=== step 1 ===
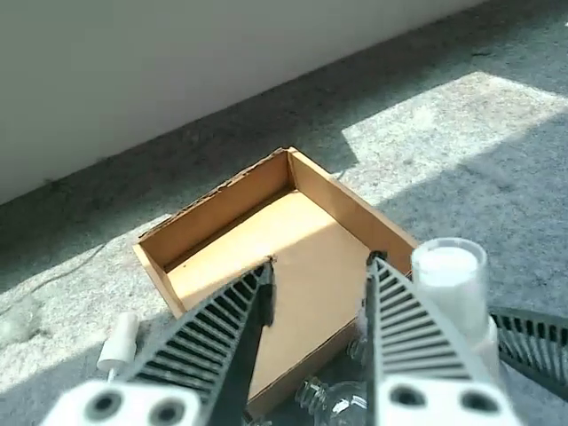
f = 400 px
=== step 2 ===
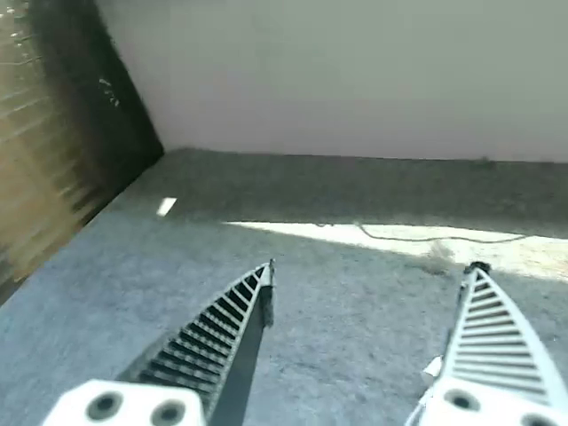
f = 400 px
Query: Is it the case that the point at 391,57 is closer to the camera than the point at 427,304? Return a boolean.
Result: false
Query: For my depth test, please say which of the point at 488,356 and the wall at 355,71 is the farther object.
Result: the wall at 355,71
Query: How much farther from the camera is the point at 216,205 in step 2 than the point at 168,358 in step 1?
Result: 0.406 m
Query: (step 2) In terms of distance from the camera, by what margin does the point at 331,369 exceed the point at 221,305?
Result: 0.187 m
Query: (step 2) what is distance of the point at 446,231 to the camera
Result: 0.380 m
